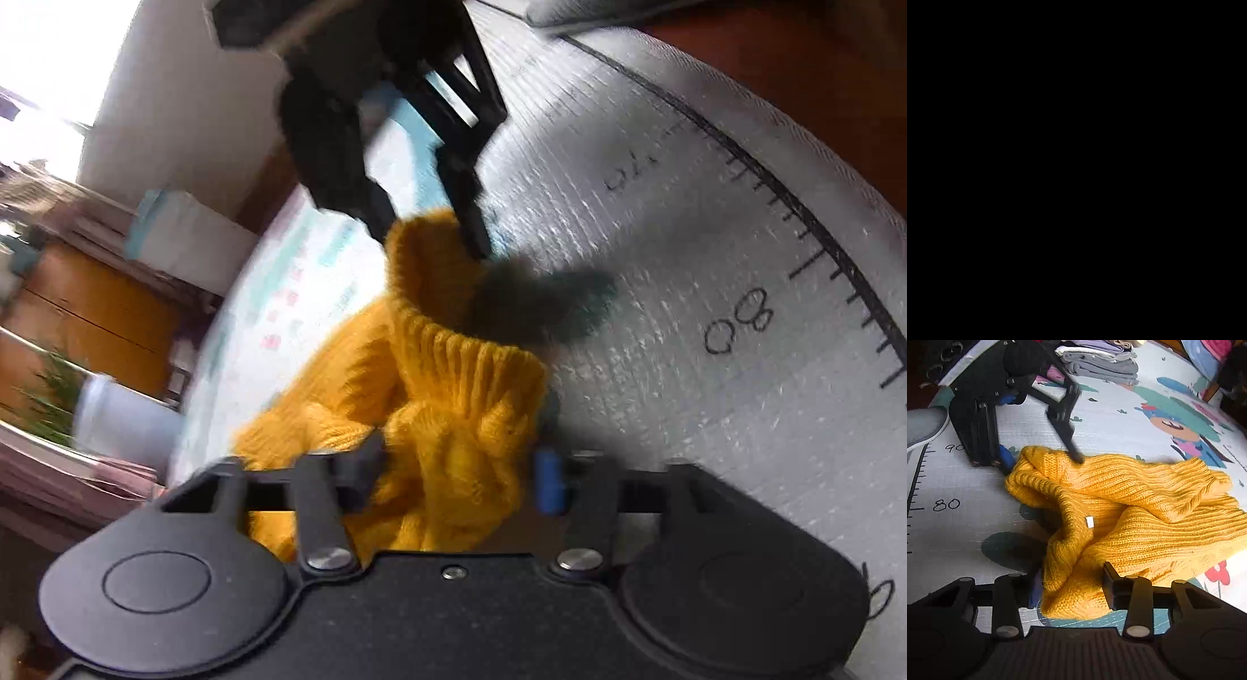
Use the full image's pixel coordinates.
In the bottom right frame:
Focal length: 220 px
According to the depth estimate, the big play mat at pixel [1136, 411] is 49.9 centimeters from the camera.
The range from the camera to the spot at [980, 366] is 15.3 centimeters.
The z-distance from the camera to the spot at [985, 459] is 19.7 centimeters.
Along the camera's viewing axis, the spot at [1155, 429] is 45.7 centimeters out.
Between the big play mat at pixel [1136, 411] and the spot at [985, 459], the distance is 42.9 centimeters.
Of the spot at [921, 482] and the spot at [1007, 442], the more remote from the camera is the spot at [1007, 442].
